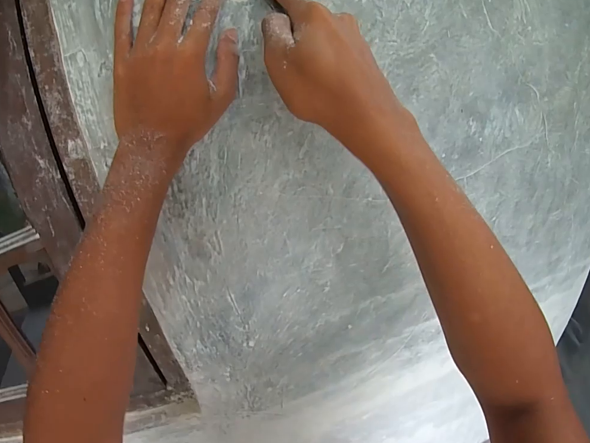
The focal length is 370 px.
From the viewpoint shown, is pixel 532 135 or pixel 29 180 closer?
pixel 29 180

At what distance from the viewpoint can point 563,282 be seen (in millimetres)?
642

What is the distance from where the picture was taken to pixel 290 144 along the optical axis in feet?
1.14

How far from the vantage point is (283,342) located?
18.10 inches

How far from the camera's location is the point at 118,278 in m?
0.22

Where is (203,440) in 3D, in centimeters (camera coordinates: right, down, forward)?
(-15.2, 35.4, 50.9)

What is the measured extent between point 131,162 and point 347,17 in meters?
0.19

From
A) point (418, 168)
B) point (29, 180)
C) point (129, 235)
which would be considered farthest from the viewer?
point (29, 180)

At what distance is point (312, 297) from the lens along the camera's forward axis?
0.44 meters

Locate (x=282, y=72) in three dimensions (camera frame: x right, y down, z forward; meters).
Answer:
(-0.007, -0.094, 0.217)

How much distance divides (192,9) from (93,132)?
0.440 feet

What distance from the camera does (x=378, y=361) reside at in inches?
21.29

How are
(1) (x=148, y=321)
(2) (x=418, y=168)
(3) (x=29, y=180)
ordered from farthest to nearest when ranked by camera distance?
1. (1) (x=148, y=321)
2. (3) (x=29, y=180)
3. (2) (x=418, y=168)

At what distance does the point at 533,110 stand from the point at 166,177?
469 mm

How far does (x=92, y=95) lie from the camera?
26.7 cm

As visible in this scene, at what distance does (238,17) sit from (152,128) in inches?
4.77

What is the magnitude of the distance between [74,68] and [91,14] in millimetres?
49

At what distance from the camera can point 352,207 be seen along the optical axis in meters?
0.40

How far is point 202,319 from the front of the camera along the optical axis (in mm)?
404

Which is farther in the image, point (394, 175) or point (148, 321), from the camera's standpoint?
point (148, 321)

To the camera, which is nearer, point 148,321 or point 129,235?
point 129,235

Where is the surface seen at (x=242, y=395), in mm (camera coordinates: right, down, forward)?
(-77, 249, 484)

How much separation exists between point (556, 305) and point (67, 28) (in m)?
0.98
